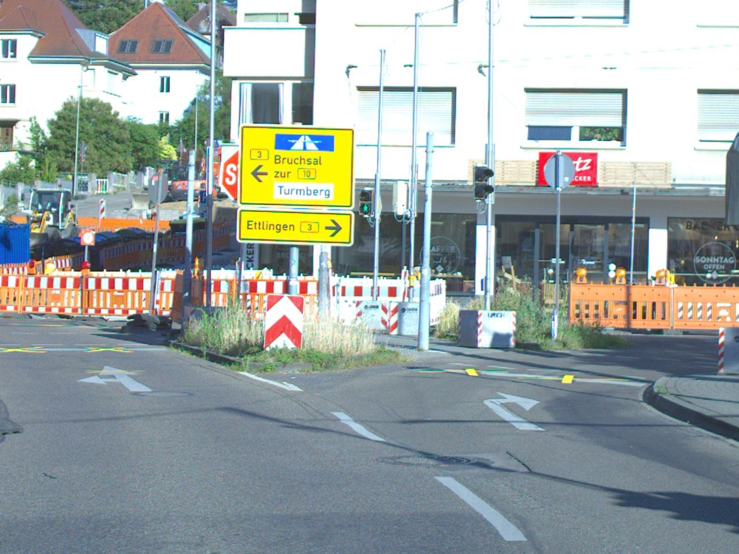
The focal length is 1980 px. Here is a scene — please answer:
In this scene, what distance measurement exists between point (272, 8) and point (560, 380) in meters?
27.2

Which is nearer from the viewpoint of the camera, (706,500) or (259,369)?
(706,500)

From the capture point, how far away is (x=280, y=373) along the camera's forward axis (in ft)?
85.2

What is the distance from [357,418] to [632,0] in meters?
31.3

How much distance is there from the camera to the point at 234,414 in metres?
19.2

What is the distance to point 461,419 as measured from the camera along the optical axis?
19307 millimetres

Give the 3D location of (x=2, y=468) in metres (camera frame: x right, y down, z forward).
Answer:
(-2.61, 1.35, 14.13)

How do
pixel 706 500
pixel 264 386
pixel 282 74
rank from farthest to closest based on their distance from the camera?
pixel 282 74 → pixel 264 386 → pixel 706 500

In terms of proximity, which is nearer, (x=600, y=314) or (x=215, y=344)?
(x=215, y=344)

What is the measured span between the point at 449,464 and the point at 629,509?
2914mm

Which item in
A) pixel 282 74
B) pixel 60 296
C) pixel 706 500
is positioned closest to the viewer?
pixel 706 500

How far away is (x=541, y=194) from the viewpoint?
157 ft

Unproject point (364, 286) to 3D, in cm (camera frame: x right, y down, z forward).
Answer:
(-12, 21, 4577)

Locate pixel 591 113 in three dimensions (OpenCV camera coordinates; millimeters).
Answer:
(5464, -3991, 48831)

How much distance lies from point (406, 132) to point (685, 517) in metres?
38.2

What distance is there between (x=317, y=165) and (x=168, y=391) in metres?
7.60

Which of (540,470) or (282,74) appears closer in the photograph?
(540,470)

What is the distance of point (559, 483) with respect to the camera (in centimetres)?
1370

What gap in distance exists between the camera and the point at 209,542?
1053 centimetres

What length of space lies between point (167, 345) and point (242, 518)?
21095 mm

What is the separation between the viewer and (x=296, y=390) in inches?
879

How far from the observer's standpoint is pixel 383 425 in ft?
61.5

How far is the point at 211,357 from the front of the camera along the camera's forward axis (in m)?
29.5
